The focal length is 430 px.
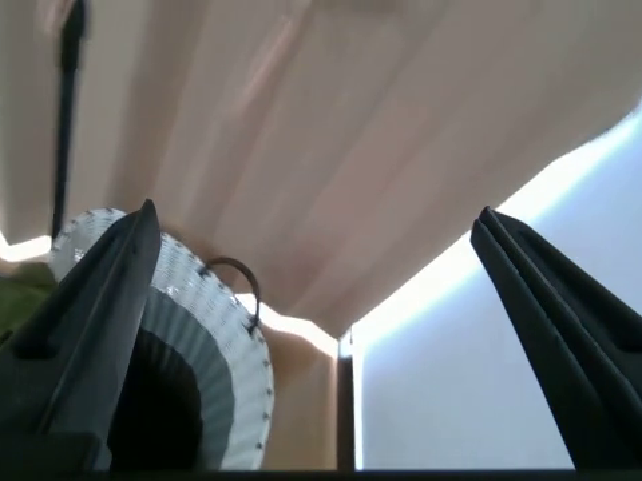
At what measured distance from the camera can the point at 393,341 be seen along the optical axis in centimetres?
116.6

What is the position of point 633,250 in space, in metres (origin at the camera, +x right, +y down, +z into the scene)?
(0.503, 0.016, 0.734)

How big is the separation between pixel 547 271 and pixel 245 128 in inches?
28.81

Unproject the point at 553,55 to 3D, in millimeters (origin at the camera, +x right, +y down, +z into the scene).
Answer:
(367, -294, 713)

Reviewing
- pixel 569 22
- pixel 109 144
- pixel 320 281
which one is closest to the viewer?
pixel 569 22

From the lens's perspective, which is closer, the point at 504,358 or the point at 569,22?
the point at 569,22

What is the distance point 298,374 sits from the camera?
4.156ft

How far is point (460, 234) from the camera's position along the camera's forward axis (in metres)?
1.044

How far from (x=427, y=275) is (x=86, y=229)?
797 millimetres

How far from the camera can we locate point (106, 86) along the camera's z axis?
0.739 meters

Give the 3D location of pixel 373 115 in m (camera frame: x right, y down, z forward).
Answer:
(0.096, -0.226, 0.797)

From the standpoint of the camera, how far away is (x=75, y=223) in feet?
2.322

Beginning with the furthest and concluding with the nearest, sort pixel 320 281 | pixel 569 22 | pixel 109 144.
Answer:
pixel 320 281 → pixel 109 144 → pixel 569 22

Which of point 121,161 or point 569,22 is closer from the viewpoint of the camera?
point 569,22

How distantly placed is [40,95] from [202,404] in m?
0.680

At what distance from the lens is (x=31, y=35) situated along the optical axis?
67.2cm

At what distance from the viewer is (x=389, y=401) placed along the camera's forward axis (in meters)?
1.099

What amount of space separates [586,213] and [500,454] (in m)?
0.462

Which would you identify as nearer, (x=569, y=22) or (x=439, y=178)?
(x=569, y=22)

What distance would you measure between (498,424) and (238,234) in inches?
26.49

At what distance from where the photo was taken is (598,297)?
5.27 inches

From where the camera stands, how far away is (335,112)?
791 mm

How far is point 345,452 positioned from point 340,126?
0.850 meters
